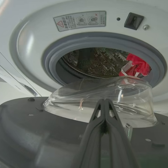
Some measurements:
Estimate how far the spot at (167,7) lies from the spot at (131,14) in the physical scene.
about 4.6 centimetres
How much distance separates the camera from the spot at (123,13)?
about 16.1 centimetres
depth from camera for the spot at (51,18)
about 19.3 centimetres
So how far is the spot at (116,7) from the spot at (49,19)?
about 10.5 centimetres
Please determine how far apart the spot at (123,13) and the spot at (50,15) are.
about 10.9 centimetres
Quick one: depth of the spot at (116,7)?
about 15.8 centimetres
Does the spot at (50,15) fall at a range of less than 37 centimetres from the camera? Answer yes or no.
yes
